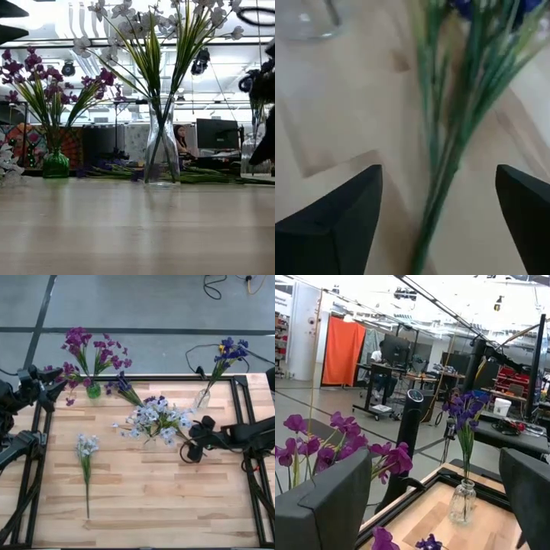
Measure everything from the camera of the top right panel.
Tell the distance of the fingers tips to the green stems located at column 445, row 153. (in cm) I'd put it at 4.4cm.
